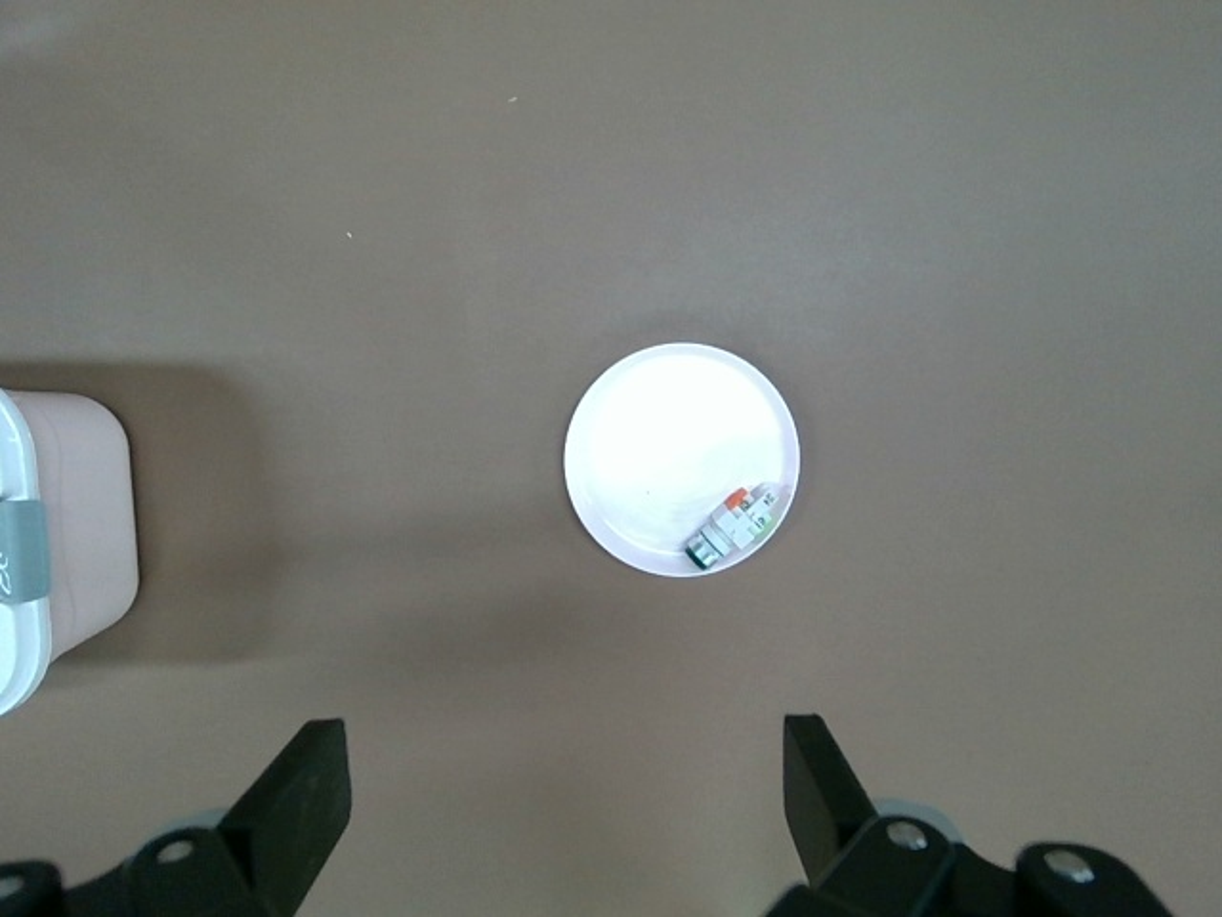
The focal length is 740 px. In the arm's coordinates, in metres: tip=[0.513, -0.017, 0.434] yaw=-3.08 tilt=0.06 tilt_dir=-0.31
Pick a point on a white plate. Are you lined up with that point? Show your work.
White plate: at (680, 425)
Going straight down, the gripper lands at: (627, 484)
Gap right in the image ≈ 0.044 m
Gap up in the image ≈ 0.047 m
Image right, in the arm's axes = (cos(yaw), sin(yaw)) = (cos(-3.08), sin(-3.08)) = (-0.998, -0.062)
Image up, in the arm's axes = (-sin(yaw), cos(yaw)) = (0.062, -0.998)
Move = gap right × image right + gap up × image up = 0.044 × (-0.998, -0.062) + 0.047 × (0.062, -0.998) = (-0.041, -0.050) m
Target = tip + move = (0.513, -0.017) + (-0.041, -0.050) = (0.472, -0.067) m
Length of the move = √((-0.041)² + (-0.050)²) = 0.065 m
Lined up (within 0.02 m)? 0.065 ≥ 0.02, so no
